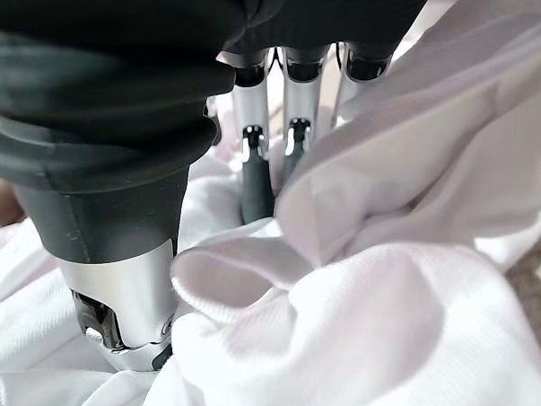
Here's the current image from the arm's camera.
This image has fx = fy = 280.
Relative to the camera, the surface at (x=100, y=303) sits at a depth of 9.8 cm.
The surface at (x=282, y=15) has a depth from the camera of 8.9 cm.
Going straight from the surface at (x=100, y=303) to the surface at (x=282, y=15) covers 11.4 cm.
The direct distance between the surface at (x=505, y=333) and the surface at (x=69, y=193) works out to 11.3 cm.
